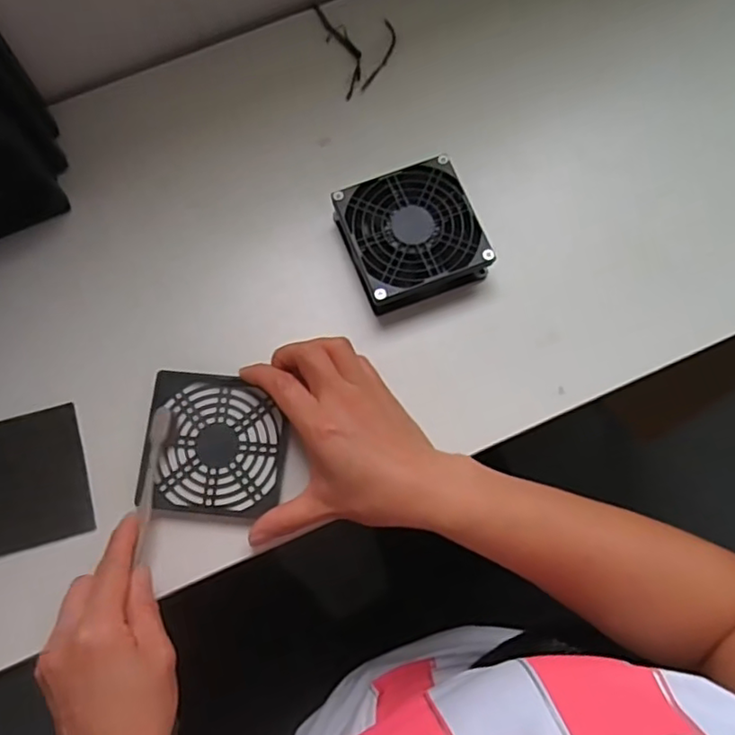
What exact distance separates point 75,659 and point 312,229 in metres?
0.33

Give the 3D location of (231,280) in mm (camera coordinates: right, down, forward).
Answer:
(-105, -67, 469)

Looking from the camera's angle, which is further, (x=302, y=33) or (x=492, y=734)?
(x=302, y=33)

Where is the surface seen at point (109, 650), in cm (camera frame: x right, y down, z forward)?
(-13.9, 15.2, 32.0)

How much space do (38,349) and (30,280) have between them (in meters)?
0.06

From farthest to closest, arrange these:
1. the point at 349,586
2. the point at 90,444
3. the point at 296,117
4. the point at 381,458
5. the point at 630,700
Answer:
the point at 349,586
the point at 296,117
the point at 90,444
the point at 381,458
the point at 630,700

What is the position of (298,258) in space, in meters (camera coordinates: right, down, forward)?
(-0.053, -0.084, 0.472)

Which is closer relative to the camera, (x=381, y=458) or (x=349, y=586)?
(x=381, y=458)

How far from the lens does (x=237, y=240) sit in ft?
1.57

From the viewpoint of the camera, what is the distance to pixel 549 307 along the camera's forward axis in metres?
0.47

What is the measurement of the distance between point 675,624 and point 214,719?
0.47 meters

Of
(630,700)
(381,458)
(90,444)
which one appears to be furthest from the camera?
(90,444)

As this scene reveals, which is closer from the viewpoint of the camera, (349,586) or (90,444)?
(90,444)

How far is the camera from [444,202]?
1.466 feet

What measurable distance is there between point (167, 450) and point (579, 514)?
0.27 meters

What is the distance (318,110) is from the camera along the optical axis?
505 millimetres

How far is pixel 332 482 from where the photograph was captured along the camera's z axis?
0.38m

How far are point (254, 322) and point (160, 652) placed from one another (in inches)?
9.21

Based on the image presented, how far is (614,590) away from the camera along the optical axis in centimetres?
36.3

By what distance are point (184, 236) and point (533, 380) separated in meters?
0.29

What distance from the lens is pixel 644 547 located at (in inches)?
14.44

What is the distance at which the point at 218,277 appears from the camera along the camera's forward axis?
1.539 ft

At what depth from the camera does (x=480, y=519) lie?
1.219ft
